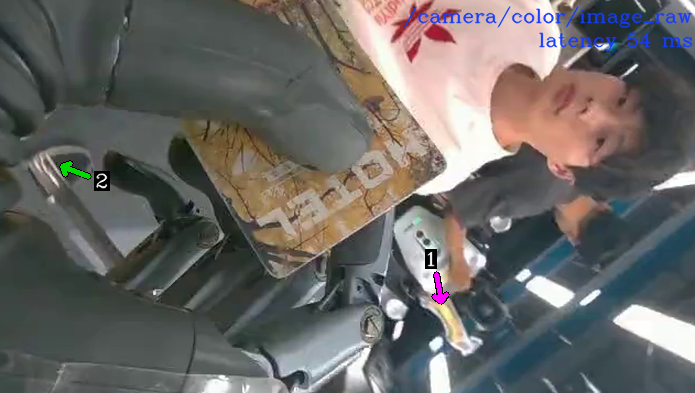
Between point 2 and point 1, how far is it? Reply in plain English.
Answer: The distance separating point 1 and point 2 is roughly 1.68 m.
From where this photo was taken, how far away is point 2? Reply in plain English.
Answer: Measured from the camera, point 2 is 1.98 m away.
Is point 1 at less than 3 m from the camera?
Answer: Yes
